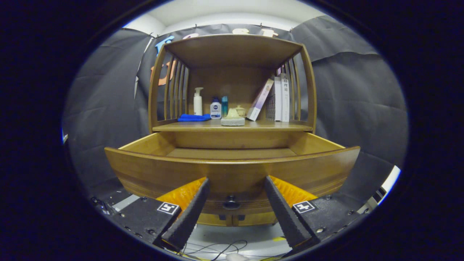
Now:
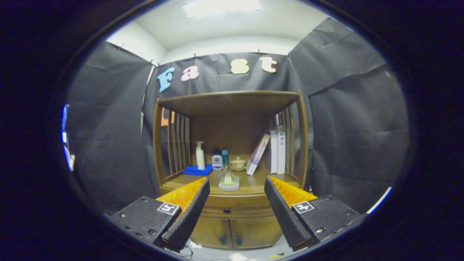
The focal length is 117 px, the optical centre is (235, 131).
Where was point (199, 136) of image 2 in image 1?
[198, 86]
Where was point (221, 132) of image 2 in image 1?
[221, 82]
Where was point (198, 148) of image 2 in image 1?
[197, 95]
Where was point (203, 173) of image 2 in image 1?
[201, 118]
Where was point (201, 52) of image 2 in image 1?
[201, 23]
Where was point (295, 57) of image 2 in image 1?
[297, 33]
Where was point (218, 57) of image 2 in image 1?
[219, 26]
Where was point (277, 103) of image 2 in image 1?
[280, 52]
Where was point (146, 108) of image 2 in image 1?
[142, 73]
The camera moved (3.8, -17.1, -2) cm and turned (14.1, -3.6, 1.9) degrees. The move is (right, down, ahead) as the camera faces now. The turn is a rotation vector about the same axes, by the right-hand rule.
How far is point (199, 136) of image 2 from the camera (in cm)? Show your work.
Same point in image 1: (198, 86)
Lens distortion: too large to triangulate
Estimated depth ≈ 70.6 cm
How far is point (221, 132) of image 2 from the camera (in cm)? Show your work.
Same point in image 1: (221, 82)
Lens distortion: too large to triangulate
Estimated depth ≈ 70.0 cm
